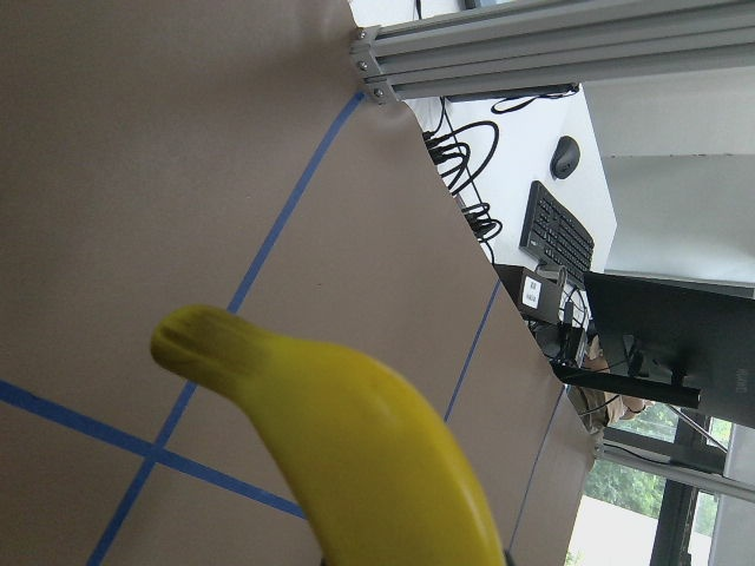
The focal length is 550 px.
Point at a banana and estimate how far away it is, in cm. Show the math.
Position in the image: (360, 466)
Edges: (287, 481), (406, 381)
Apparent span = sqrt((406 - 287)^2 + (481 - 381)^2) = 155 px
Actual span ≈ 4.6 cm
Distance from the camera = focal length * actual span / apparent span = 550 * 4.6 / 155 = 16.3 cm
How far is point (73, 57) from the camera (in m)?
0.32
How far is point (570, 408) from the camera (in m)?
1.18
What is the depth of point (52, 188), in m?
0.32
